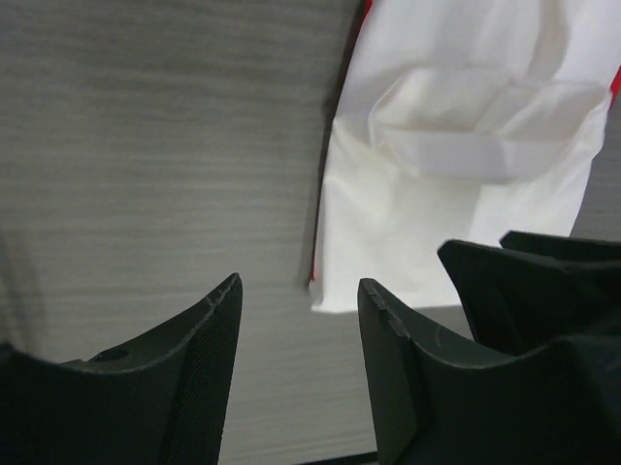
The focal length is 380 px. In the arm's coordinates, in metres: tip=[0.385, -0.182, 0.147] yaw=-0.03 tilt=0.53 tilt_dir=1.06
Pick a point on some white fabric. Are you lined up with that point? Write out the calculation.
White fabric: pixel (469, 125)
Where the gripper would land: (255, 187)
Offset right in the image ≈ 0.157 m
Offset up in the image ≈ 0.040 m
Image right, in the arm's axes = (cos(yaw), sin(yaw)) = (cos(-0.03), sin(-0.03)) = (1.000, -0.030)
Image up, in the arm's axes = (-sin(yaw), cos(yaw)) = (0.030, 1.000)
Move = offset right * image right + offset up * image up = 0.157 * (1.000, -0.030) + 0.040 * (0.030, 1.000) = (0.158, 0.035) m
New position = tip + move = (0.385, -0.182) + (0.158, 0.035) = (0.543, -0.147) m
Length of the move = sqrt(0.158^2 + 0.035^2) = 0.162 m
Lined up (within 0.02 m)? 0.162 >= 0.02, so no
